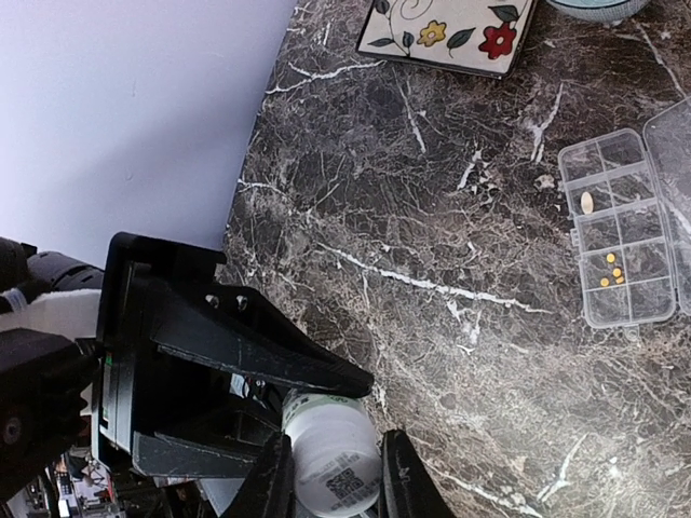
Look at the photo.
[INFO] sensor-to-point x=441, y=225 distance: 31.9 centimetres
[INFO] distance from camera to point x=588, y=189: 21.9 centimetres
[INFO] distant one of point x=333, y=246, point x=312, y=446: Point x=333, y=246
